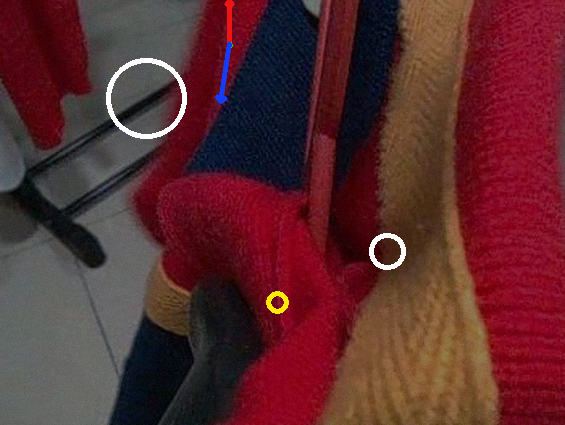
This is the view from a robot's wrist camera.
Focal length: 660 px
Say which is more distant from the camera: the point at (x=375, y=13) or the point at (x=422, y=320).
The point at (x=375, y=13).
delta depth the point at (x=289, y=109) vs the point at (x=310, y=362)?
27 millimetres.
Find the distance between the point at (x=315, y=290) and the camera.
67 millimetres.
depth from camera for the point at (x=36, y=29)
870 millimetres.
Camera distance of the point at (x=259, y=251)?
72 millimetres.
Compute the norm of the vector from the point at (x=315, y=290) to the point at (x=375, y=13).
39 millimetres.
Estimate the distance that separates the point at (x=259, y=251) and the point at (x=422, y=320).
22 millimetres.
